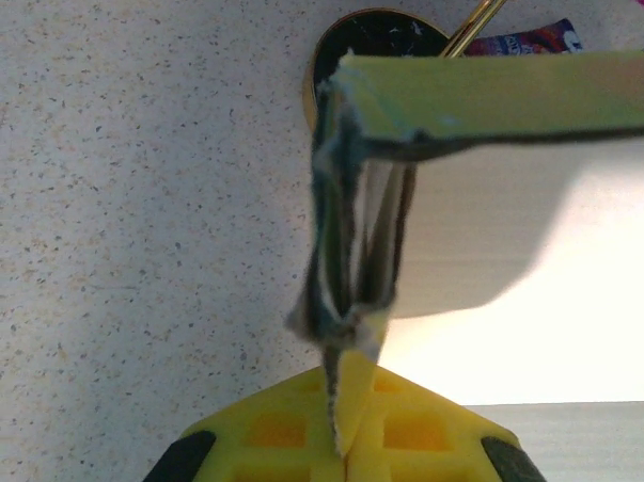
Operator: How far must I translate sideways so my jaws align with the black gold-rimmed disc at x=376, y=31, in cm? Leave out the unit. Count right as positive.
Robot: +2.1
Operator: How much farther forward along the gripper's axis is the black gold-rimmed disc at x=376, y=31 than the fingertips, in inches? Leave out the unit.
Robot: 11.8
